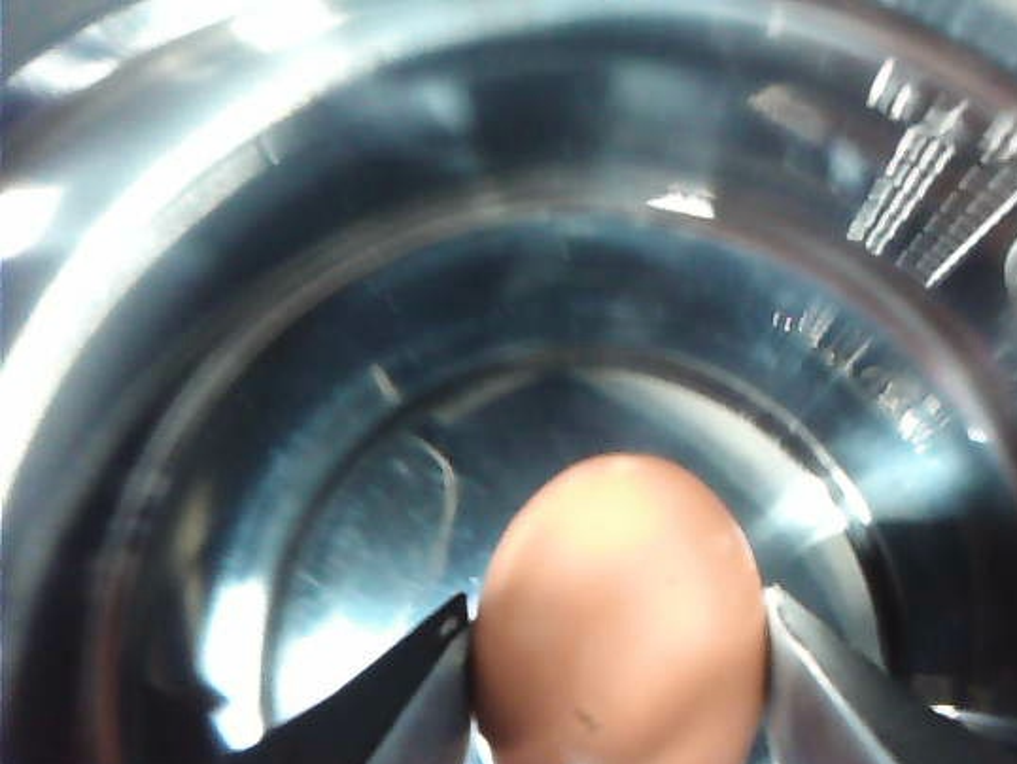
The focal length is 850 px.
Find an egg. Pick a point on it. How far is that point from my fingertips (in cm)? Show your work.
Where the fingertips would meet: pixel (619, 615), depth ≈ 13.4 cm
Egg: pixel (619, 647), depth ≈ 10.5 cm
Ahead = object depth − fingertip depth = 10.5 − 13.4 = -2.9 cm
Right of the fingertips ≈ 0.0 cm
Down from the fingertips ≈ -0.2 cm
Distance = √(ahead² + right² + down²) = √((-2.9)² + 0.0² + (-0.2)²) = 2.9 cm
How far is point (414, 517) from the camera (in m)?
0.196
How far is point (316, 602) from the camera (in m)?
0.192
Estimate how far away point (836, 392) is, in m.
0.179
